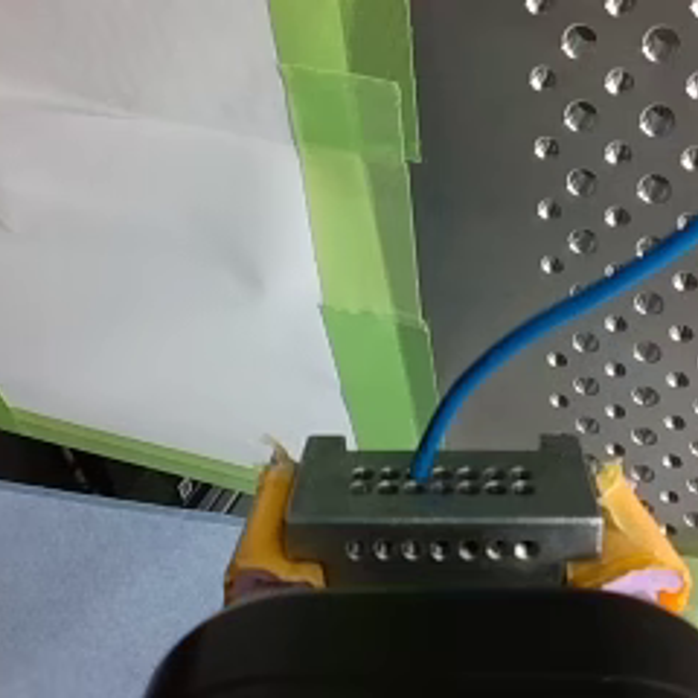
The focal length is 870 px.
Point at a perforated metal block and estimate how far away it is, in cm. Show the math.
Location: (487, 527)
Endpoints: (286, 511), (597, 511)
Size in the image = 597 - 286 = 311 px
Physical size ≈ 4.2 cm
Distance = focal length * physical size / size in the image = 870 * 4.2 / 311 = 11.7 cm
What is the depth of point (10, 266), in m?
0.42
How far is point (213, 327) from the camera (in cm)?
37.1
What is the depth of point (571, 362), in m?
0.30
